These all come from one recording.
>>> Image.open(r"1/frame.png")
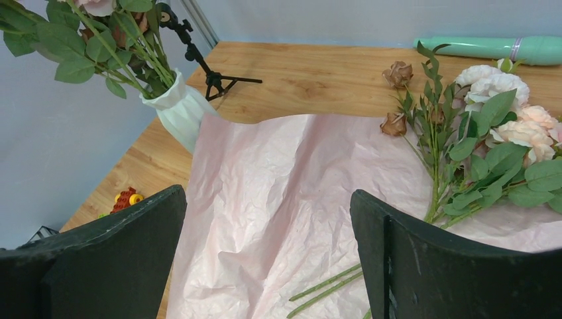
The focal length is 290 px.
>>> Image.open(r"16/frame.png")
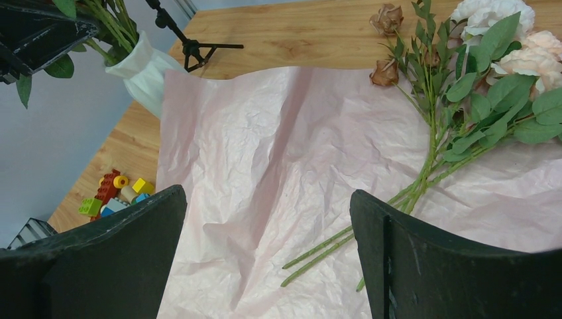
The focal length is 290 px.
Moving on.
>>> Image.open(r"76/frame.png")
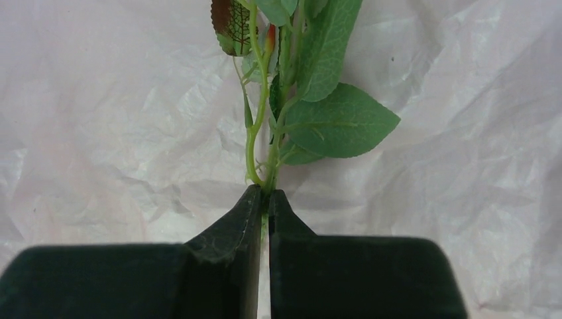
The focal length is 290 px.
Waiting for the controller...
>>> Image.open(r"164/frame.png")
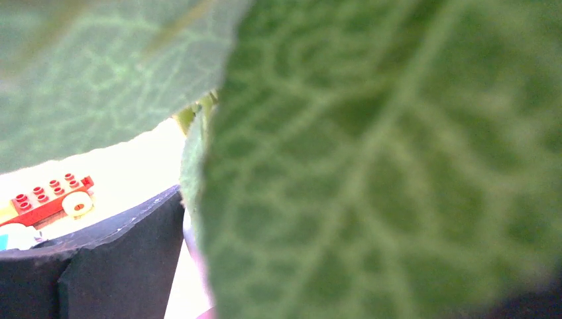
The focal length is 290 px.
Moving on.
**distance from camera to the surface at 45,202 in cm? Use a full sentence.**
The surface at 45,202 appears at a camera distance of 31.3cm.

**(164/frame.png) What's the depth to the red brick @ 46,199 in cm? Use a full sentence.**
In camera coordinates, the red brick @ 46,199 has a depth of 31.4cm.

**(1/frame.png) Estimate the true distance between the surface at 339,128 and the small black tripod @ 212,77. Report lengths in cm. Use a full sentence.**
Going straight from the surface at 339,128 to the small black tripod @ 212,77 covers 35.7cm.

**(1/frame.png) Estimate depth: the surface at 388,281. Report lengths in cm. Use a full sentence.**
The distance between the lens and the surface at 388,281 is 9.5cm.

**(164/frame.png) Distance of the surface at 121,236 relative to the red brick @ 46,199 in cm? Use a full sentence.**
The direct distance between the red brick @ 46,199 and the surface at 121,236 works out to 31.4cm.

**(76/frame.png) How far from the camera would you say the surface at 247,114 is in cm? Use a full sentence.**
The surface at 247,114 lies at roughly 14.4cm from the camera.

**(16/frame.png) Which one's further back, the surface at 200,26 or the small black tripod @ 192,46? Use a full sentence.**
Of the two, the surface at 200,26 and the small black tripod @ 192,46, the farther is the surface at 200,26.

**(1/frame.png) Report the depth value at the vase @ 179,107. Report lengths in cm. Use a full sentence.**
The vase @ 179,107 is at a depth of 40.8cm.

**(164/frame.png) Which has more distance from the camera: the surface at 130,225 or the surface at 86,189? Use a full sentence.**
When the surface at 86,189 and the surface at 130,225 are compared by camera distance, the farther is the surface at 86,189.

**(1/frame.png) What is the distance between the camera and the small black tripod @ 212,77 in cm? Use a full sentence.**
From the lens, the small black tripod @ 212,77 is about 68.6cm away.

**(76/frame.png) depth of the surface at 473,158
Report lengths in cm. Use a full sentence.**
The distance from the camera to the surface at 473,158 is 13.1cm.

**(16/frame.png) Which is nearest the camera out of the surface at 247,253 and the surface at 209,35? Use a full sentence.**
From the camera's viewpoint, the closer of the surface at 247,253 and the surface at 209,35 is the surface at 247,253.

